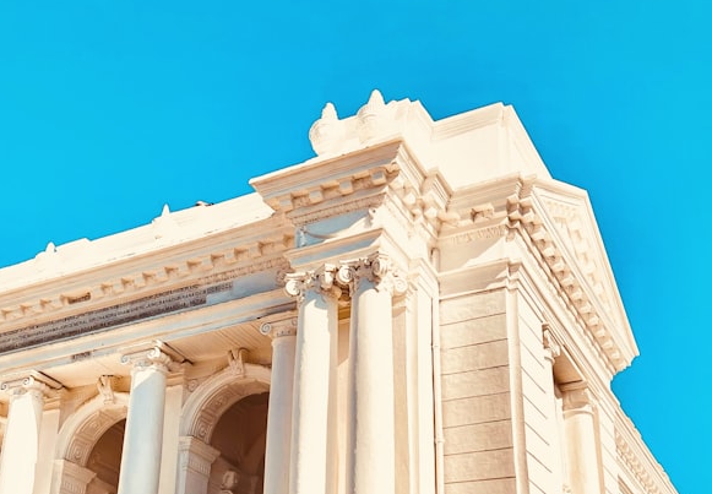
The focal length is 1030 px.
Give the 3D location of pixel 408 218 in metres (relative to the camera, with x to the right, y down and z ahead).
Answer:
(0.87, -0.47, 17.41)

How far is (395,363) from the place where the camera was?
641 inches

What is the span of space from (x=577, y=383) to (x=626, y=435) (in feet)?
24.1

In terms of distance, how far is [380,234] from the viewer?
16304 mm

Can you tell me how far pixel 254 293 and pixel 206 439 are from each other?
3.36m

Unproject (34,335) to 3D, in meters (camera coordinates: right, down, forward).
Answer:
(-6.72, 1.84, 21.14)

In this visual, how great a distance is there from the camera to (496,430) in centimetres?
1619

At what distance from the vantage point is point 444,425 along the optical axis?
16647 millimetres

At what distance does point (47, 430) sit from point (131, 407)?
300cm

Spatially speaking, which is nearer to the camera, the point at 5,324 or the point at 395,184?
the point at 395,184

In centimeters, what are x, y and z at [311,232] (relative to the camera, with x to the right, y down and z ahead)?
(-74, -24, 1719)

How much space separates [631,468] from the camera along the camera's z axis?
2855 centimetres

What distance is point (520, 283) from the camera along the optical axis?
17521mm

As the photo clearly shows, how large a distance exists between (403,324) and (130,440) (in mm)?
5849

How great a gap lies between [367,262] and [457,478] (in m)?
3.65

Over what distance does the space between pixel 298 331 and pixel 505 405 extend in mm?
3450

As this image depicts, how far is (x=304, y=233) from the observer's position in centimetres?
1729

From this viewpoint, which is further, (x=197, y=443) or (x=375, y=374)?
(x=197, y=443)

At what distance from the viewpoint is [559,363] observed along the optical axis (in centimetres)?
2051

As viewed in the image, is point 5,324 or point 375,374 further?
point 5,324

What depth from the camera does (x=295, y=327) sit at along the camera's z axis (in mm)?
17836
